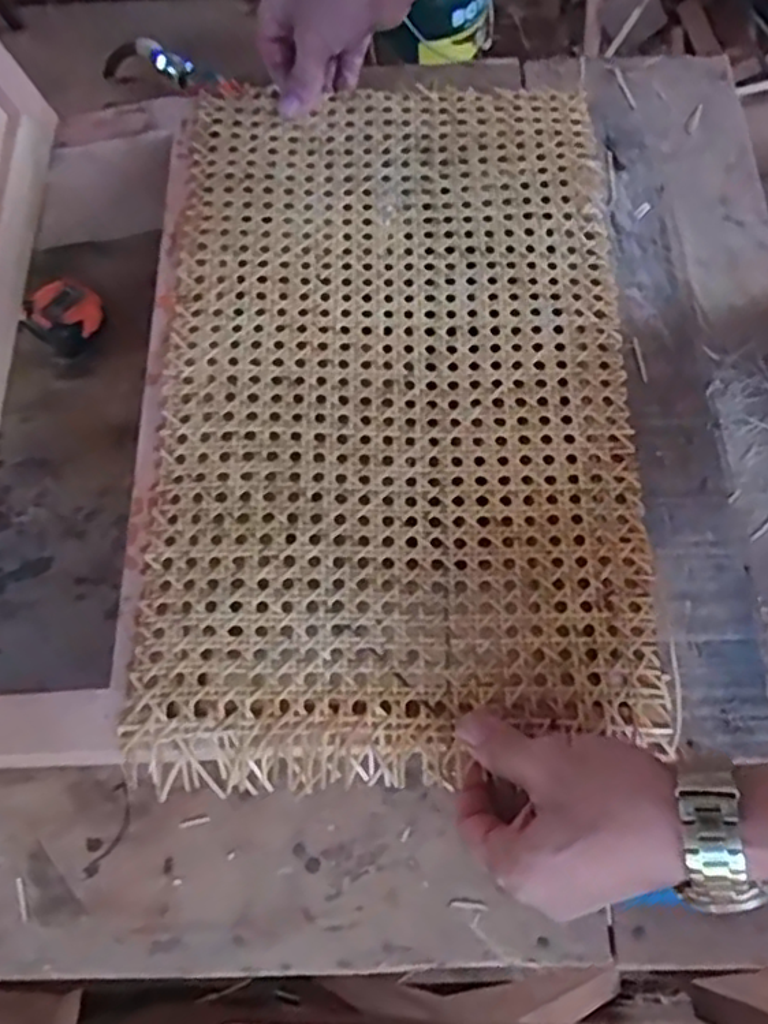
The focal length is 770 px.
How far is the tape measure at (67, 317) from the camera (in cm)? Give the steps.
Opposite edges: (33, 291), (93, 337)
True span ≈ 6.3 cm
Span in pixels = √((93 − 33)² + (337 − 291)²) = 76 px
Distance from the camera = focal length × true span ÷ span in pixels = 770 × 6.3 ÷ 76 = 63.8 cm
